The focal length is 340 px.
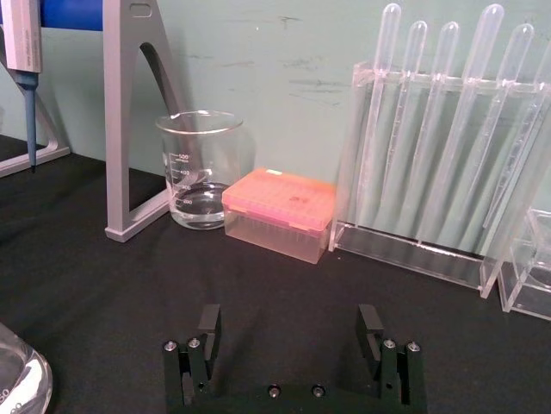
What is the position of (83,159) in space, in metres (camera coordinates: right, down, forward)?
(-0.315, -0.078, 0.560)

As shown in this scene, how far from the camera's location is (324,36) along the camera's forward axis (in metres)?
0.336

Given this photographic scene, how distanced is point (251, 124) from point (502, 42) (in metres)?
0.258

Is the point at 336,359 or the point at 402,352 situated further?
the point at 336,359

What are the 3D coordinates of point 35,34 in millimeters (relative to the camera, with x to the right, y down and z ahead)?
(-237, -172, 335)

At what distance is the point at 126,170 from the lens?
34.6 centimetres

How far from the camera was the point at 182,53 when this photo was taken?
0.413 m

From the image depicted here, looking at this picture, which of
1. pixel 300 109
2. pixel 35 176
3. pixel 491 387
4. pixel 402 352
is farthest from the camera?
pixel 35 176

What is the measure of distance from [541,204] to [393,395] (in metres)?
0.302

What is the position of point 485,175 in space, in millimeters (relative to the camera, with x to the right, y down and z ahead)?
(205, -31, 326)

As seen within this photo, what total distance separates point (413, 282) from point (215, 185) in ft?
0.731

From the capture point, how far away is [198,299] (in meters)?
0.295

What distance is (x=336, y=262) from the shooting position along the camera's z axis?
0.345 meters

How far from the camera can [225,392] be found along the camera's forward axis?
0.734 ft

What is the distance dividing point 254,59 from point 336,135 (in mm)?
125

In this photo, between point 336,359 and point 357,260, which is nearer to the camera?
point 336,359

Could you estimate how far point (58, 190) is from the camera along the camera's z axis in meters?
0.463

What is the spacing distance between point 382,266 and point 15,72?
416mm

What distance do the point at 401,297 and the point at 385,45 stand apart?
222mm

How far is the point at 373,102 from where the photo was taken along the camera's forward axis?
0.325 metres

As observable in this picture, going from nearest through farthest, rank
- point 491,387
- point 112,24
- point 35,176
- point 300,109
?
point 491,387
point 112,24
point 300,109
point 35,176

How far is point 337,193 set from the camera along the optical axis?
1.135 ft

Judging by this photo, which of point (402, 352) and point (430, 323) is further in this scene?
point (430, 323)
